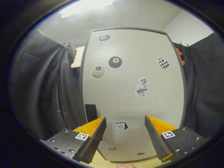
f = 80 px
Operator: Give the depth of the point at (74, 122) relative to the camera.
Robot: ~63.5 cm.
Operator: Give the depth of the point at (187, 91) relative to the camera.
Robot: ~63.9 cm.
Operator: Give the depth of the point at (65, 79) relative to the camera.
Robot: ~71.5 cm.
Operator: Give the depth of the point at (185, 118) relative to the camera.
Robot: ~63.2 cm.
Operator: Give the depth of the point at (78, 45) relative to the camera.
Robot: ~83.9 cm.
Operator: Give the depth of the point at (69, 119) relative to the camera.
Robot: ~63.7 cm.
